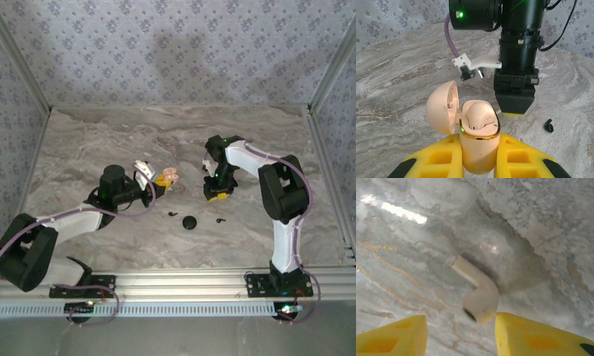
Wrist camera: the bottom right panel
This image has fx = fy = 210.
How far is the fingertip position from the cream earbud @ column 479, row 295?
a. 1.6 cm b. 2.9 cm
a

